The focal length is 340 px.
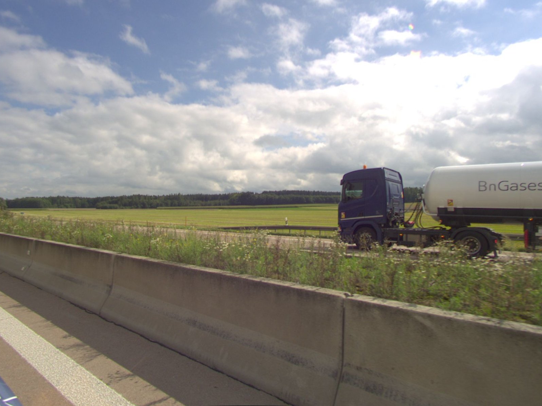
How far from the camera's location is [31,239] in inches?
276

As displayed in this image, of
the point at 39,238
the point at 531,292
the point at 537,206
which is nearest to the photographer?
the point at 531,292

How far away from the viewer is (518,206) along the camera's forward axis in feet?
38.1

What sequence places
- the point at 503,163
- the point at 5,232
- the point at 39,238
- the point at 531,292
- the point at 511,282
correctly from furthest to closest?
the point at 503,163
the point at 5,232
the point at 39,238
the point at 511,282
the point at 531,292

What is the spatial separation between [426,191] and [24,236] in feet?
42.1

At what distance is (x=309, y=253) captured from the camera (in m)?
12.7

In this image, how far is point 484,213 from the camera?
45.4 ft

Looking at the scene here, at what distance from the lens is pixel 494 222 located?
1211cm

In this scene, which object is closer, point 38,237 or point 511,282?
point 511,282

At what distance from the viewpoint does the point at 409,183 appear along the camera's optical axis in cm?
1350

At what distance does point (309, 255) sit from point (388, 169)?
16.6 ft

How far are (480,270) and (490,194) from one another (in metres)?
10.3

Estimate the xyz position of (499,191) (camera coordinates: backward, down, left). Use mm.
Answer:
(-11845, -375, -7659)

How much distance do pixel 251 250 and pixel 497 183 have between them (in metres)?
8.81

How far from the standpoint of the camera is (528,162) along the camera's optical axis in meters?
11.8

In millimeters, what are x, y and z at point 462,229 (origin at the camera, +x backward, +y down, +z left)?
(-12882, 965, -7009)

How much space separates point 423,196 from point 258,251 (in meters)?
6.54

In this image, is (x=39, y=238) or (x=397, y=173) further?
(x=397, y=173)

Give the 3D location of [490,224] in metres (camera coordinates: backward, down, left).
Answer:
(-12.43, 0.75, -7.72)

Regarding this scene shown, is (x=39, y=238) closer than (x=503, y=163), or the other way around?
(x=39, y=238)

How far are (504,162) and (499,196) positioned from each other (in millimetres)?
1322

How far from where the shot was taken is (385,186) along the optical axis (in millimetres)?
13975

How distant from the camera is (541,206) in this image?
11289 mm
